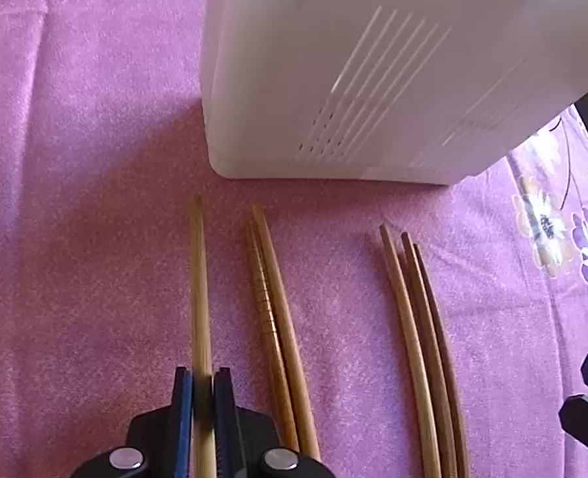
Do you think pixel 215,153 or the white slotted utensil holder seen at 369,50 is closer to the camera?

The white slotted utensil holder seen at 369,50.

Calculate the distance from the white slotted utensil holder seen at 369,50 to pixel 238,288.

Roughly 95 millimetres in a straight line.

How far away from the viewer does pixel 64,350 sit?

I'd say 121 millimetres.

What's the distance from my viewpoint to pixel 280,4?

Pixel 280,4 sits about 80 millimetres away.

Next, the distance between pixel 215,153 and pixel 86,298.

72 millimetres

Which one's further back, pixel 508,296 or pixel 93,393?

The farther one is pixel 508,296.

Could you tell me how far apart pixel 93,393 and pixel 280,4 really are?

About 131 millimetres apart.

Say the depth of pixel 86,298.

That's 130 millimetres.

